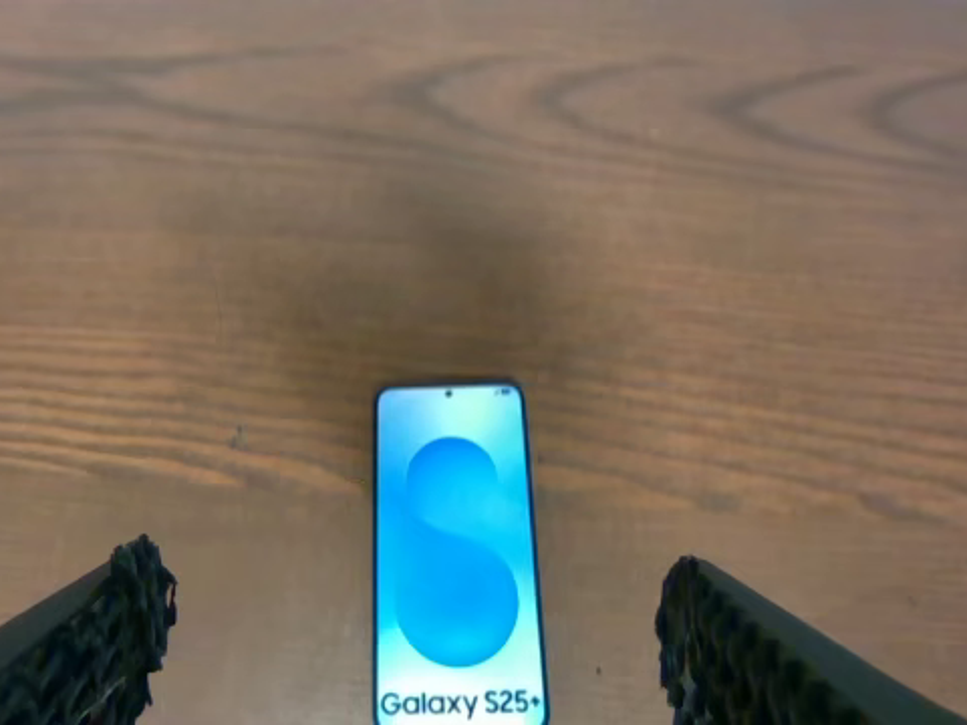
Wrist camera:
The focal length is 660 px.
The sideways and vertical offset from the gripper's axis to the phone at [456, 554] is 2 cm to the right and 14 cm down.
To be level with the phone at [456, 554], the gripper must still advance 16 cm.
